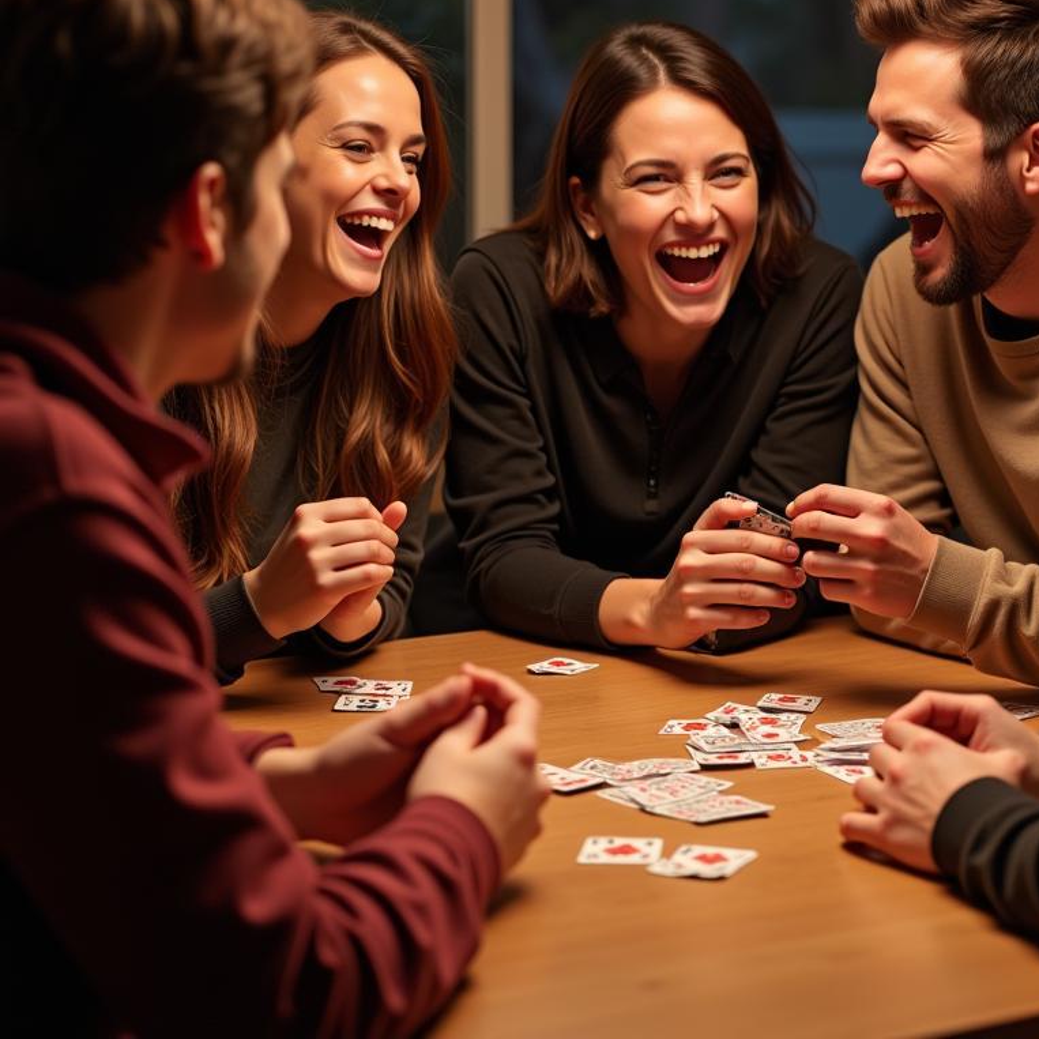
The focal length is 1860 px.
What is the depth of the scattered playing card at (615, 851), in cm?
168.3
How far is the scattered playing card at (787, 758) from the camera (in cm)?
195.1
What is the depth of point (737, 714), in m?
2.117
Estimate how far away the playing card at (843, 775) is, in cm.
191.3
